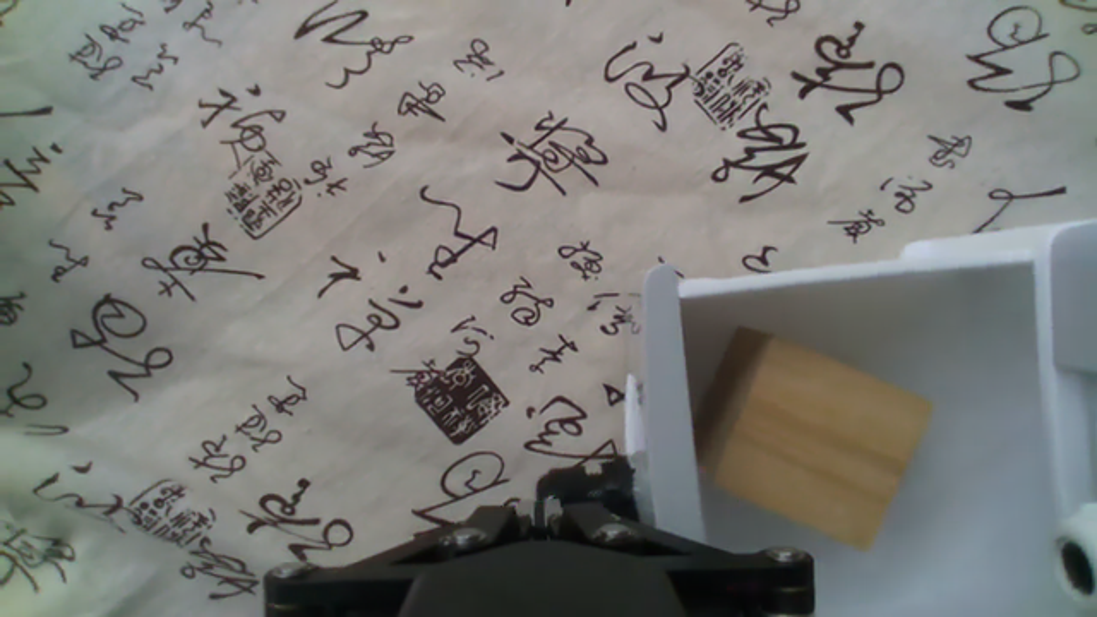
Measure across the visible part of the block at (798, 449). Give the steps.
Actual size ≈ 5.7 cm
Edge pixels: (772, 509), (837, 362)
Size in the image = sqrt((837 - 772)^2 + (509 - 362)^2) = 161 px
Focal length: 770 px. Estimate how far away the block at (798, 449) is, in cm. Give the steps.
Distance = focal length * actual size / size in the image = 770 * 5.7 / 161 = 27.3 cm
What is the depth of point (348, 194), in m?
0.328
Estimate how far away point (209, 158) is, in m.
0.326
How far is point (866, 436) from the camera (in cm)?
27.5
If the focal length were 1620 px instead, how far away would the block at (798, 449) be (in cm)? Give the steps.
Distance = focal length * actual size / size in the image = 1620 * 5.7 / 161 = 57.4 cm
